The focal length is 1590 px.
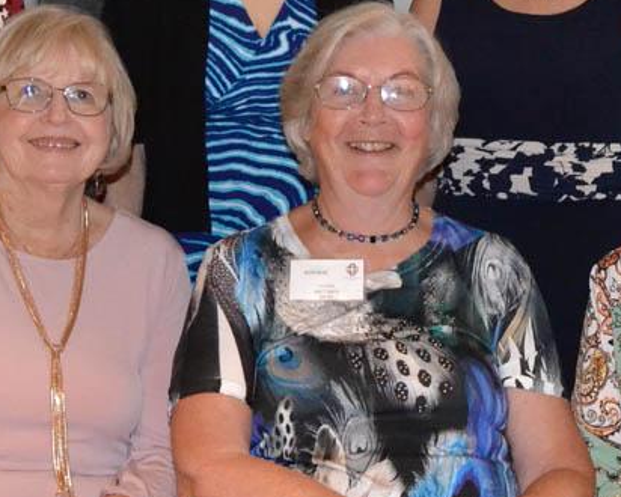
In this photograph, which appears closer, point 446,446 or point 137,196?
point 446,446

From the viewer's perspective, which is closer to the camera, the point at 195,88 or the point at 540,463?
the point at 540,463

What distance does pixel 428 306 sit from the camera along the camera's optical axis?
2.60 meters

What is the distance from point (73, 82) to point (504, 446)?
0.96 m

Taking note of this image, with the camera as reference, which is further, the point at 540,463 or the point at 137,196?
the point at 137,196

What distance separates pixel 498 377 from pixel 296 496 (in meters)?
0.41

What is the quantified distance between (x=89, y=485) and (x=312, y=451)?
396mm

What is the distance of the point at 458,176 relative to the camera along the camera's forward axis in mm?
3147

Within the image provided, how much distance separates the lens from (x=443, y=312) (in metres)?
2.60

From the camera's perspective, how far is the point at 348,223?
8.80 ft

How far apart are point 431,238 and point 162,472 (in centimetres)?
60

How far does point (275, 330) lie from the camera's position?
2569mm

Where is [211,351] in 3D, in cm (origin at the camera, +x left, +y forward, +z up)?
(16, 256, -16)

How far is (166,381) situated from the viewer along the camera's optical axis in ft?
9.03

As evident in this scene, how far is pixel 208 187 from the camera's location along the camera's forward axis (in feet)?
10.2

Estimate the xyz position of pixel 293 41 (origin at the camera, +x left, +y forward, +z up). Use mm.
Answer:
(34, 3143, 411)

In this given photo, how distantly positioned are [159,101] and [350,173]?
24.5 inches

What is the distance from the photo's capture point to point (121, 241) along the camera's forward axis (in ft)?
9.24

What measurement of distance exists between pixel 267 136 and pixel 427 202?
339 mm

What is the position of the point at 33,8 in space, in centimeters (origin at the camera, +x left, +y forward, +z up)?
(49, 284, 43)

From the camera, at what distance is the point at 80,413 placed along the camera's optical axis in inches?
104
